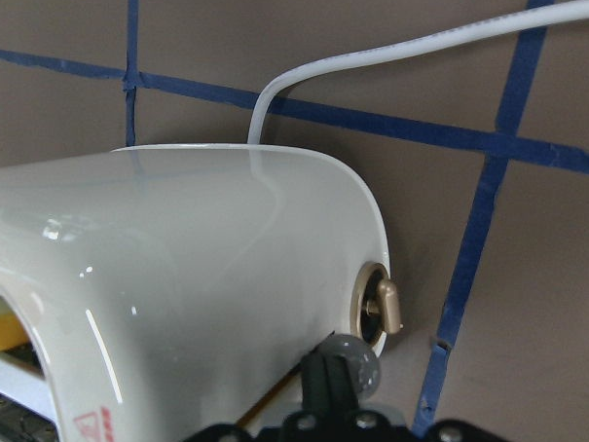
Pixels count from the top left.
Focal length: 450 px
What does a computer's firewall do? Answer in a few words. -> Filters network traffic
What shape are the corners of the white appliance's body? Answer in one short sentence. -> The corners are smoothly rounded.
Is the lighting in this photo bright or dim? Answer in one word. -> Dim
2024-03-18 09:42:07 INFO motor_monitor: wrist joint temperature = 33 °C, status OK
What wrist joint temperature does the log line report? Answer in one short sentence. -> The log line reports a wrist joint temperature of 33 °C.
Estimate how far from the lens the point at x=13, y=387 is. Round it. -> 15 cm
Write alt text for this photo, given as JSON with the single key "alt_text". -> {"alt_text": "A glossy white appliance with a bronze-coloured knob and a white cord, on a brown surface marked with blue tape, with a dark gripper at the bottom edge."}
